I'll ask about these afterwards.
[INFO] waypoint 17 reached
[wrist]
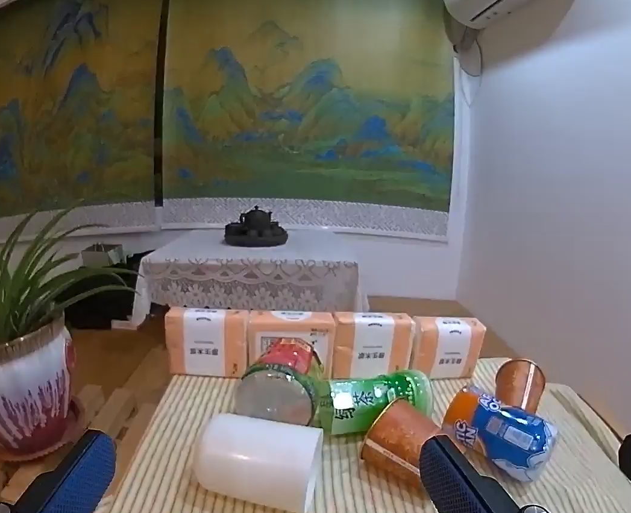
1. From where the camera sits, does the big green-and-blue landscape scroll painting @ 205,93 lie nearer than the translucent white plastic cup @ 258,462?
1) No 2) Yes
1) No
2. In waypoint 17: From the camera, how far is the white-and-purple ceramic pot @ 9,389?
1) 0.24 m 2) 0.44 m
1) 0.24 m
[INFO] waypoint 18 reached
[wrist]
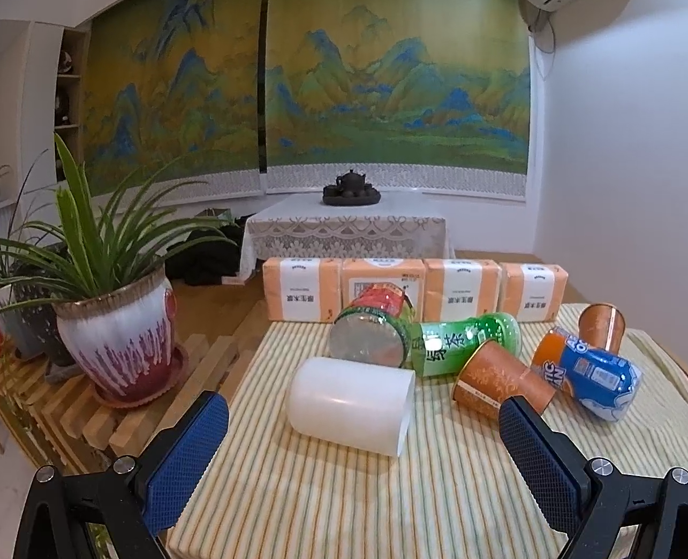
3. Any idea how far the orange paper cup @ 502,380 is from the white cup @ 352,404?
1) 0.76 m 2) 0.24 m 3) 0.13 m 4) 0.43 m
3) 0.13 m
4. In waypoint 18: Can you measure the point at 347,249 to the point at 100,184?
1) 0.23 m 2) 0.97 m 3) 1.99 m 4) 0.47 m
3) 1.99 m
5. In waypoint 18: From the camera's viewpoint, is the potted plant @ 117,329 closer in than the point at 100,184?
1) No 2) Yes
2) Yes
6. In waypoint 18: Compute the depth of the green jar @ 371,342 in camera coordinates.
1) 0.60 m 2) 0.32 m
2) 0.32 m
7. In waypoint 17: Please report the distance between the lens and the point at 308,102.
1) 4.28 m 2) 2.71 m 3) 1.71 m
3) 1.71 m
